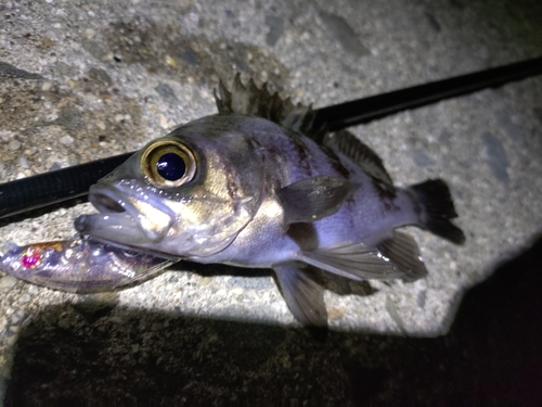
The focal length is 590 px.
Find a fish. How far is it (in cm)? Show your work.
Position in the image: (269, 199)
Opposite edges: (93, 186), (464, 234)
Apparent span = sqrt((464 - 93)**2 + (234 - 186)**2) = 374 px
Real span ~ 11.5 cm
Depth = focal length * real span / apparent span = 590 * 11.5 / 374 = 18.1 cm
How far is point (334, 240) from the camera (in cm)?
20.2
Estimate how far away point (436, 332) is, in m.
0.244
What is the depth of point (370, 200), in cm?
21.7
